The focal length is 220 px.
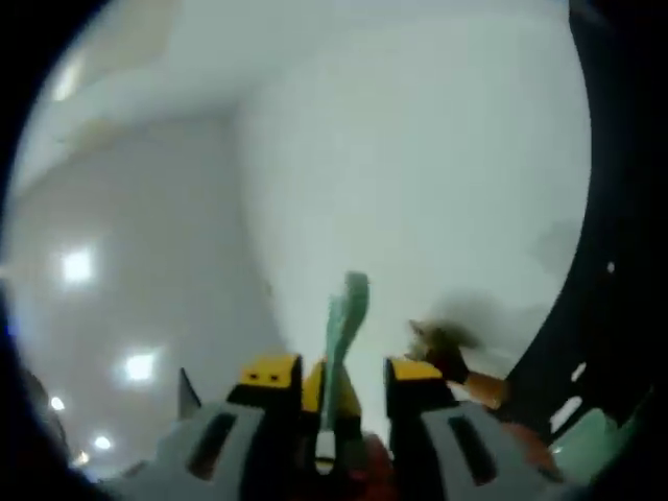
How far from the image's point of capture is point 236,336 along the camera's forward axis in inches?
63.95

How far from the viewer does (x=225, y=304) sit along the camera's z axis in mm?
1520

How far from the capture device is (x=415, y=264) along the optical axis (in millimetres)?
621

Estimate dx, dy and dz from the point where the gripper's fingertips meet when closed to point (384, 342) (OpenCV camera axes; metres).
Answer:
(0.166, 0.325, 0.729)

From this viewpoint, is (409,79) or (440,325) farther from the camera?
(440,325)

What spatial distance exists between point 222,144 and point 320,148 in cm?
98.9

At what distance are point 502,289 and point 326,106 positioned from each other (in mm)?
774

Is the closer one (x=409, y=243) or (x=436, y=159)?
(x=436, y=159)

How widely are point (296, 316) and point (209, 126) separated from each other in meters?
1.473

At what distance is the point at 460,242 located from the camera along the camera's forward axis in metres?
0.496

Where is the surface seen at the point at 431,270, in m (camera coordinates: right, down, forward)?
(0.254, 0.053, 0.588)

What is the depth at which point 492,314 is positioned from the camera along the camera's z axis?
0.481 meters

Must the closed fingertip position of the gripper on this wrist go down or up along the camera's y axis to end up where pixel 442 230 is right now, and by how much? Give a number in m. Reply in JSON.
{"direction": "up", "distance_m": 0.113}

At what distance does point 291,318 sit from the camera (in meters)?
1.519

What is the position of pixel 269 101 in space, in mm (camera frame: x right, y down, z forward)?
(-352, -732, 839)

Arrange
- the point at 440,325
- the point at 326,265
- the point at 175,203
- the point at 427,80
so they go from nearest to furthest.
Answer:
the point at 427,80 < the point at 440,325 < the point at 326,265 < the point at 175,203

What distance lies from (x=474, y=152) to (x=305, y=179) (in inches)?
25.45

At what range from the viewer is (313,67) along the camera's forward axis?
0.585 meters

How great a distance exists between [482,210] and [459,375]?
17.14 inches

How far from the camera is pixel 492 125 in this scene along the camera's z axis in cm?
33.2

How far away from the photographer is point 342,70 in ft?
1.706

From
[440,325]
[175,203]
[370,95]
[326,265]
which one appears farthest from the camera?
[175,203]

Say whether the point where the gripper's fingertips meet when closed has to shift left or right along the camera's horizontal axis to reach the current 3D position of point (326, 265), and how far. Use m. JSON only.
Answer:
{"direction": "left", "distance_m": 0.082}

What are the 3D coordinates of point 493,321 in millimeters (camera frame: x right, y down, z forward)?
(419, 194, 483)

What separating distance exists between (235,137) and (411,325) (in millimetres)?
1517

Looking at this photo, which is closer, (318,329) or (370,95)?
(370,95)

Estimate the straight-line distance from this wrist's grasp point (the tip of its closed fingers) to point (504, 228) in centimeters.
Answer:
46.4
